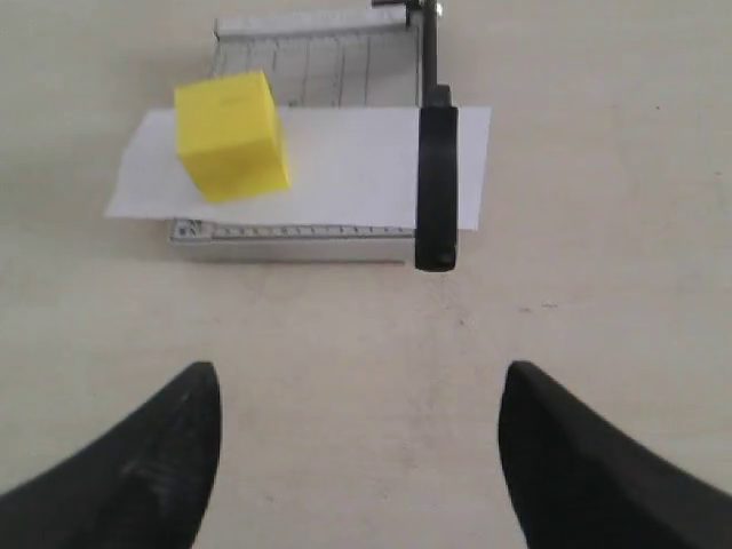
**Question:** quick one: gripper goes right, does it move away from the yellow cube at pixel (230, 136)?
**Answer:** yes

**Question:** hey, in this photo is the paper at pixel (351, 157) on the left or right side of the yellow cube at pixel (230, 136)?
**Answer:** right

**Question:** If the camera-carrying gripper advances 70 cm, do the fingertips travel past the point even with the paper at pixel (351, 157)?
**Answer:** yes

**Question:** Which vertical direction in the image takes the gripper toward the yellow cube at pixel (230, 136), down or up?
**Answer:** up

